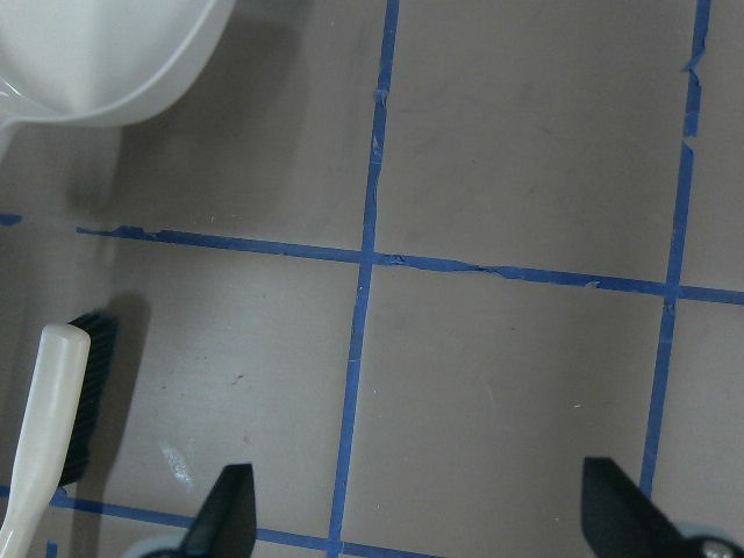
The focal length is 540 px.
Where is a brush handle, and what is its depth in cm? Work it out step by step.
Position in the image: (65, 343)
Endpoints: (20, 438), (66, 448)
Size in the image = sqrt((66 - 20)**2 + (448 - 438)**2) = 47 px
Physical size ~ 3.5 cm
Depth = focal length * physical size / size in the image = 540 * 3.5 / 47 = 40.2 cm
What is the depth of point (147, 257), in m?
0.45
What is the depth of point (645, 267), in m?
0.41
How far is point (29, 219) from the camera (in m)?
0.46
